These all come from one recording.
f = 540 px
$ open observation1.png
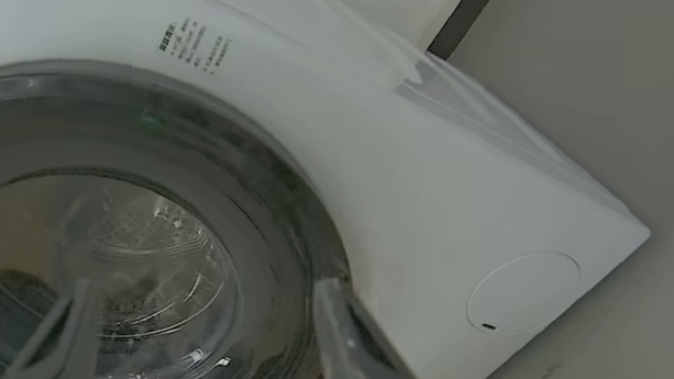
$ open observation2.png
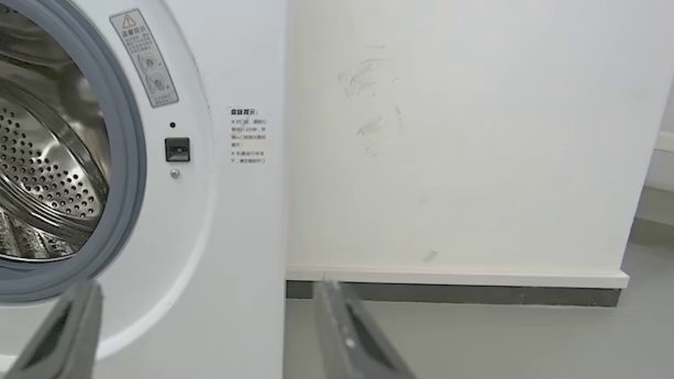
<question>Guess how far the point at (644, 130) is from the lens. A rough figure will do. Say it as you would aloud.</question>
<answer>forty-four inches</answer>
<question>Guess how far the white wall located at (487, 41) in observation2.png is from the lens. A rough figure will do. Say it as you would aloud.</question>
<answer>forty-two inches</answer>
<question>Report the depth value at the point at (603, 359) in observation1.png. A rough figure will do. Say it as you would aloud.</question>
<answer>twenty-four inches</answer>
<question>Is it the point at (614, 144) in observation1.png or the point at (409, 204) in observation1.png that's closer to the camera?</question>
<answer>the point at (409, 204) in observation1.png</answer>
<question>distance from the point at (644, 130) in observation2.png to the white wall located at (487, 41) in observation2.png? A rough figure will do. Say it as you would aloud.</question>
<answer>thirteen inches</answer>
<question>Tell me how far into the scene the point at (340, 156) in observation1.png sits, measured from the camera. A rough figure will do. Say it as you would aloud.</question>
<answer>nineteen inches</answer>
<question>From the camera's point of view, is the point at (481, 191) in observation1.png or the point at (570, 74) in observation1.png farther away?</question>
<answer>the point at (570, 74) in observation1.png</answer>
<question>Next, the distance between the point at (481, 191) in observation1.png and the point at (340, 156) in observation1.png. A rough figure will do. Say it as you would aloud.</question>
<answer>five inches</answer>
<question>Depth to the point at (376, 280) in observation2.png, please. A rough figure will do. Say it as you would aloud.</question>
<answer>forty-seven inches</answer>
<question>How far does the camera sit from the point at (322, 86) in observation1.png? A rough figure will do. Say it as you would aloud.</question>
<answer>seventeen inches</answer>
